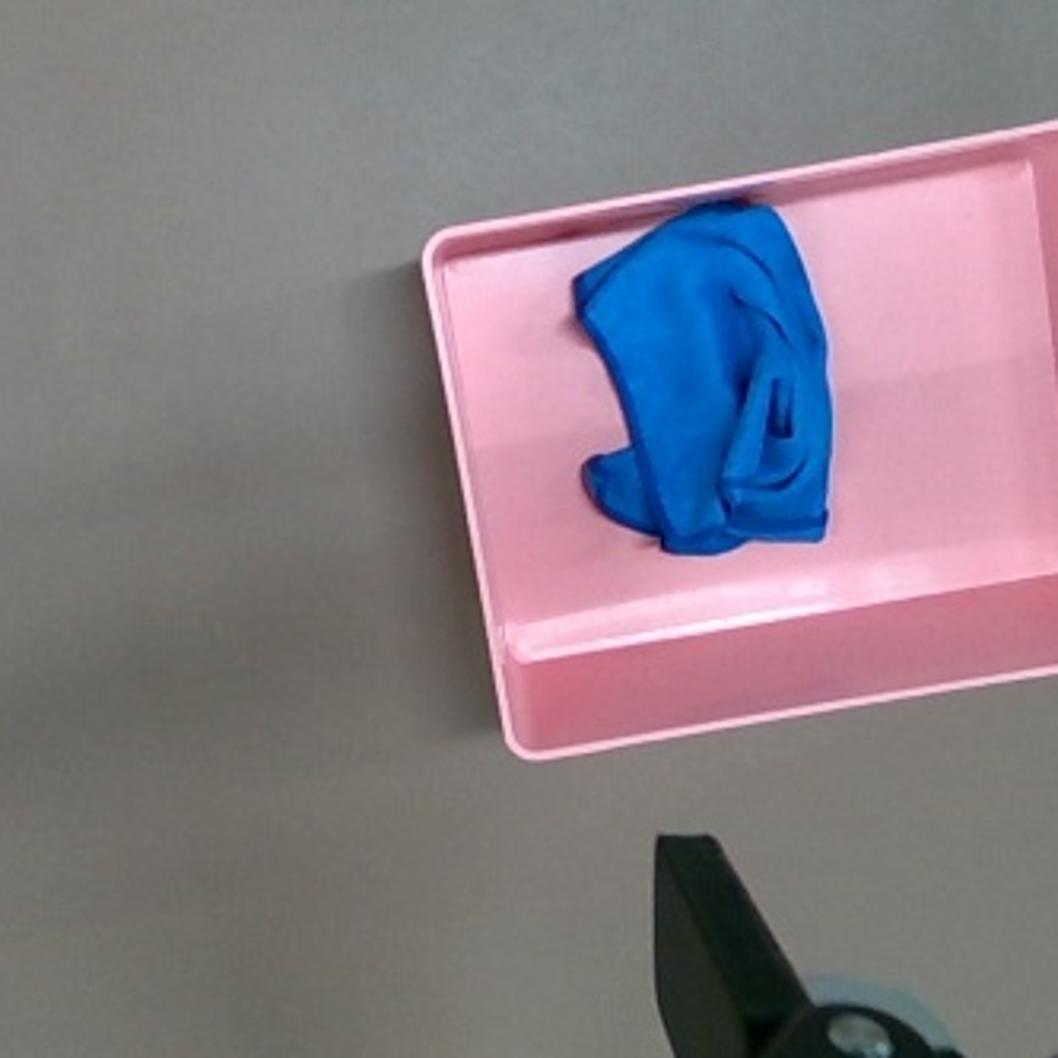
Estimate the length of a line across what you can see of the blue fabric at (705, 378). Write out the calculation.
Physical size ≈ 10.0 cm
Opposite edges: (614, 385), (823, 371)
Size in the image = √((823 - 614)² + (385 - 371)²) = 209 px
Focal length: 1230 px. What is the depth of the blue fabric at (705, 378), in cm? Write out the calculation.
Distance from the camera = focal length · physical size / size in the image = 1230 · 10.0 / 209 = 58.9 cm
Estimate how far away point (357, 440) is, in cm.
63.7
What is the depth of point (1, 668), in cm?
65.8
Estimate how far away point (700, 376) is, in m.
0.603
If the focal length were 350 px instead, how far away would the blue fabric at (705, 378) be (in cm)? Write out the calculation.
Distance from the camera = focal length · physical size / size in the image = 350 · 10.0 / 209 = 16.7 cm
